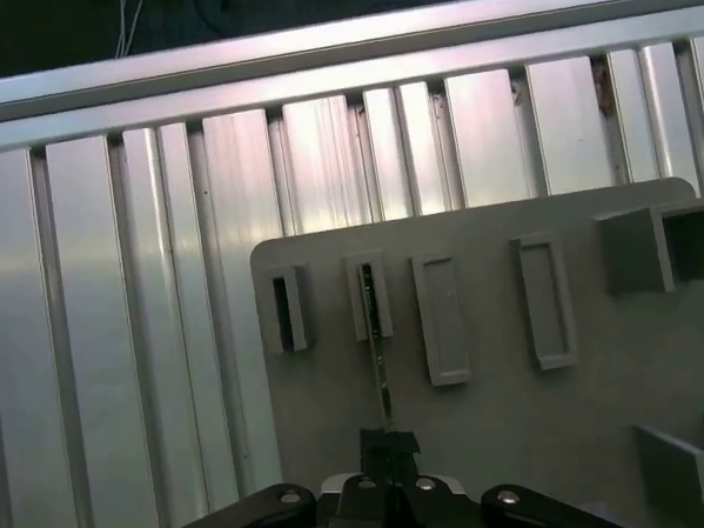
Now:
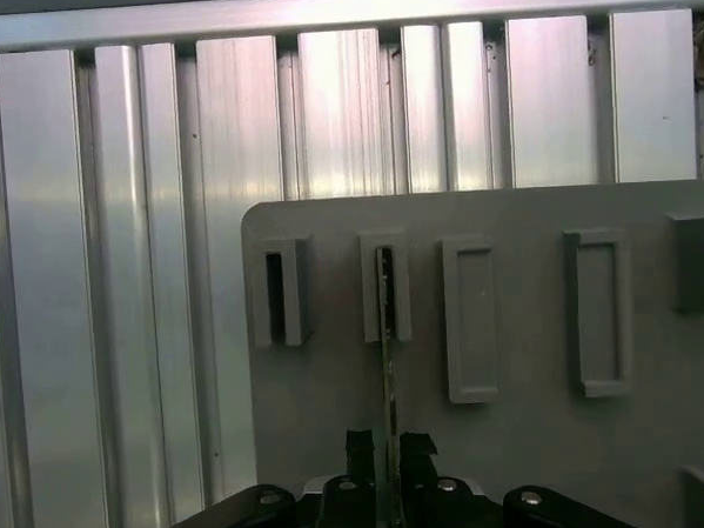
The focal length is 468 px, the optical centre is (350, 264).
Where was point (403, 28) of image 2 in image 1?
[365, 93]
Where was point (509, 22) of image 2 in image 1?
[447, 80]
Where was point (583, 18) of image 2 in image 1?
[504, 71]
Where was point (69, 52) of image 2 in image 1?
[103, 137]
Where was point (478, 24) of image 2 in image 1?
[423, 83]
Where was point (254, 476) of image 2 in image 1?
[278, 472]
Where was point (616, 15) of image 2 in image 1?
[530, 66]
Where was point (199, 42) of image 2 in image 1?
[204, 120]
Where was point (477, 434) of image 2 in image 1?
[460, 412]
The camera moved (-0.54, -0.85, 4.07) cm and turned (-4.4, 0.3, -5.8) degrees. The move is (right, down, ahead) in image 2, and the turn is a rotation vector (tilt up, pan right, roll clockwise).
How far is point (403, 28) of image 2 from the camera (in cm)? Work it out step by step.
Match in image 1: (365, 93)
Lens distortion: small
Without the rotation = (365, 93) rotated by (4.4, -0.3, 5.8) degrees = (383, 53)
Parallax in y = 53 - 28 = 25 px
Pixels from centre = 53 - 264 = -211 px
Depth = (focal length × move down - pixels from centre × move ahead) / parallax = (468 × (-0.85) - (-211) × 4.07) / 25 = (-397.8 - (-858.77)) / 25 = 460.97 / 25 = 18.4 cm
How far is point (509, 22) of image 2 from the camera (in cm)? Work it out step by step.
Match in image 1: (447, 80)
Lens distortion: small
Without the rotation = (447, 80) rotated by (4.4, -0.3, 5.8) degrees = (468, 49)
Parallax in x = 468 - 509 = -41 px
Pixels from centre = 468 - 350 = 118 px
Depth = (focal length × move right - pixels from centre × move ahead) / parallax = (468 × (-0.54) - 118 × 4.07) / (-41) = (-252.72 - 480.26) / (-41) = -732.98 / (-41) = 17.9 cm
